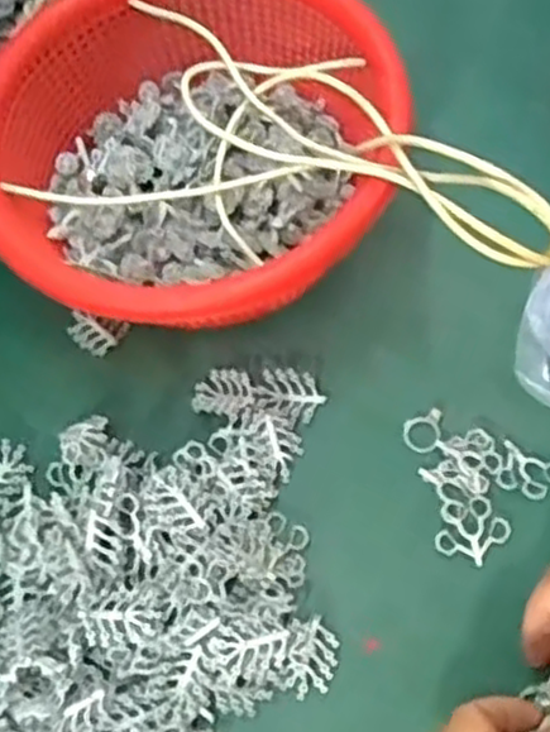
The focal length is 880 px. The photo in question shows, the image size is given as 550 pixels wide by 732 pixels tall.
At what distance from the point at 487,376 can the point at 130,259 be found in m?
0.203

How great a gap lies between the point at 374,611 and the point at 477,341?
152 mm

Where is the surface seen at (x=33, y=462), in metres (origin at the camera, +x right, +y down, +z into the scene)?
(-0.129, 0.052, 0.484)

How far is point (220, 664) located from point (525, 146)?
0.369m

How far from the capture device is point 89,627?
41.8cm

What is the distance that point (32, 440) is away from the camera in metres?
0.492

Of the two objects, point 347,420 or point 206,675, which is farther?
point 347,420

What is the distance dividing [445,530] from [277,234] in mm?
191

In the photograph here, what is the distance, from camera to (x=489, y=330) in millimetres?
468

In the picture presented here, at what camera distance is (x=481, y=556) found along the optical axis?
0.430m

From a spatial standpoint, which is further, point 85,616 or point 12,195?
point 12,195

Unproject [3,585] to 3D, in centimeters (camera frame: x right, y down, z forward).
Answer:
(-13.5, 11.0, 44.9)

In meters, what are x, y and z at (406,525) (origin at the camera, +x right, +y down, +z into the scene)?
(0.067, 0.081, 0.444)

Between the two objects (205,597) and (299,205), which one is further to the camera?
(299,205)

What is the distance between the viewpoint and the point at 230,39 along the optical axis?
1.791 feet

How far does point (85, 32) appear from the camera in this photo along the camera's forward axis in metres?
0.525

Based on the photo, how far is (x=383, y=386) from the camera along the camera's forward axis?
47.9 centimetres

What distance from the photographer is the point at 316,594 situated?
0.436 metres

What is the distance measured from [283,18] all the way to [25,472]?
0.968 ft

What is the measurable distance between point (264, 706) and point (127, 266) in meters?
0.240

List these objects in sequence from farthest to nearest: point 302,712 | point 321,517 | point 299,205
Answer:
point 299,205 > point 321,517 > point 302,712

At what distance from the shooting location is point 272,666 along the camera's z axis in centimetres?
41.3

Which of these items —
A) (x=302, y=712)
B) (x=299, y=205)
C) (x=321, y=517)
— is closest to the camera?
(x=302, y=712)
